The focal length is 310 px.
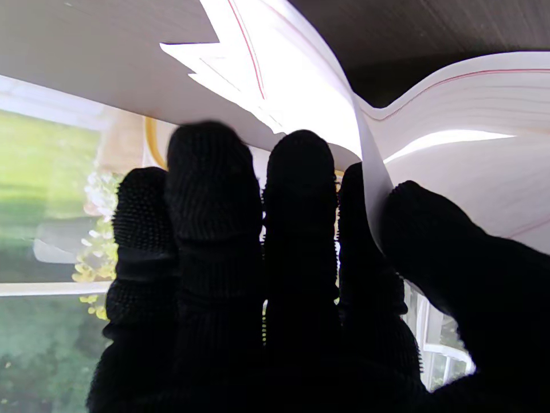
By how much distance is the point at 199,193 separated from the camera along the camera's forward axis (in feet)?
0.209

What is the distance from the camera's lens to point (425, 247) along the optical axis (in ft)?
0.247

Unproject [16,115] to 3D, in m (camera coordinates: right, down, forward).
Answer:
(-0.279, -0.099, 0.332)

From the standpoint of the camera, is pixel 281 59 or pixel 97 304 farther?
pixel 97 304

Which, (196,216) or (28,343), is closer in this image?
(196,216)

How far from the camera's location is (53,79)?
29.8cm

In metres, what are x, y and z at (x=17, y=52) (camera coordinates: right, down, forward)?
(-0.196, -0.117, 0.232)

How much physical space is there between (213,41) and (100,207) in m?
0.301

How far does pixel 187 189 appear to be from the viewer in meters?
0.064

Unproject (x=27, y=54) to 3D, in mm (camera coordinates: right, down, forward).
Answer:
(-189, -116, 234)

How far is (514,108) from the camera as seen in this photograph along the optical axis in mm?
170

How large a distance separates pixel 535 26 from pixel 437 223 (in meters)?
0.086

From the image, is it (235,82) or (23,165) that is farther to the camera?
(23,165)

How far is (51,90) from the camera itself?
1.142 feet

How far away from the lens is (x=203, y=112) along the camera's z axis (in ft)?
1.036

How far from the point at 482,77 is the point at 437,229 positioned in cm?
10.9

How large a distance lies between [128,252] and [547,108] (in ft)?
0.685

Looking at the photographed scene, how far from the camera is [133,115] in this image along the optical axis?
1.319 ft

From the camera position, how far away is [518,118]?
7.26 inches

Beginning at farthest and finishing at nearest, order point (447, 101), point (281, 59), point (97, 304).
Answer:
point (97, 304) > point (447, 101) > point (281, 59)

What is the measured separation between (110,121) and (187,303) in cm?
38.8

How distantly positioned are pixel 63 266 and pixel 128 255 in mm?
332

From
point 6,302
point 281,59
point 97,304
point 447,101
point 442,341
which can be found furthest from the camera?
point 442,341
